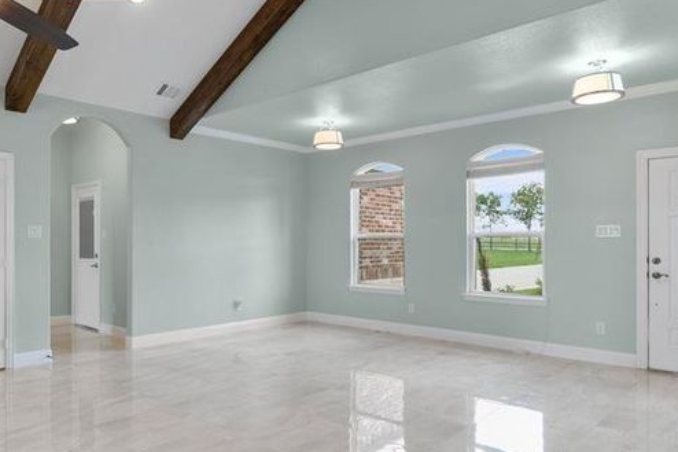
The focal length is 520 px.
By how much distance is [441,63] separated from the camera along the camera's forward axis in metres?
4.56

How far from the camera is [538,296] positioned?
6157 mm

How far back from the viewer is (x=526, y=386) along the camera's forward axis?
4700mm

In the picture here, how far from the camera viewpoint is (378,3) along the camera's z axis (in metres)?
4.36

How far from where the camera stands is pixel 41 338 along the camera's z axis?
5152 mm

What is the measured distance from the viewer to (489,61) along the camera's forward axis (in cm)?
454

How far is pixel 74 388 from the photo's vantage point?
14.1 ft

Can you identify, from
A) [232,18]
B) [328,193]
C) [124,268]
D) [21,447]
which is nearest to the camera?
[21,447]

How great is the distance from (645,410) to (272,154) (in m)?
5.48

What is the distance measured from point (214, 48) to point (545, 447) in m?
4.56

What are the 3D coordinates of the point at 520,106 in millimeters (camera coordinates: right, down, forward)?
(1958, -1317, 6038)

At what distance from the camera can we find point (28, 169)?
5.11m

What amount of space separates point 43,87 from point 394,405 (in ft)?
15.1

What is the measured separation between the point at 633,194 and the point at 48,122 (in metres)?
6.06

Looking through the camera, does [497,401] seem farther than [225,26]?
No

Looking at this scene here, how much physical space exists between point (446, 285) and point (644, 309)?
2.09 meters

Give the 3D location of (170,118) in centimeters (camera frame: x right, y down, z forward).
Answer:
(-214, -134, 635)

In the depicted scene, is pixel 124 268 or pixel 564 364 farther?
pixel 124 268

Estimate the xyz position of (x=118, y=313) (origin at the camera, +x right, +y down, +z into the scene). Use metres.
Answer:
(-3.01, 1.19, 6.74)

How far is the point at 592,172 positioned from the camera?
5.81m

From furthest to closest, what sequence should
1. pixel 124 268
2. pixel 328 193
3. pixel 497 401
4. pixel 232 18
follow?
pixel 328 193 → pixel 124 268 → pixel 232 18 → pixel 497 401

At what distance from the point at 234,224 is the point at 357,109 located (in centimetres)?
244

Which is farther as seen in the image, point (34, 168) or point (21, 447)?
point (34, 168)
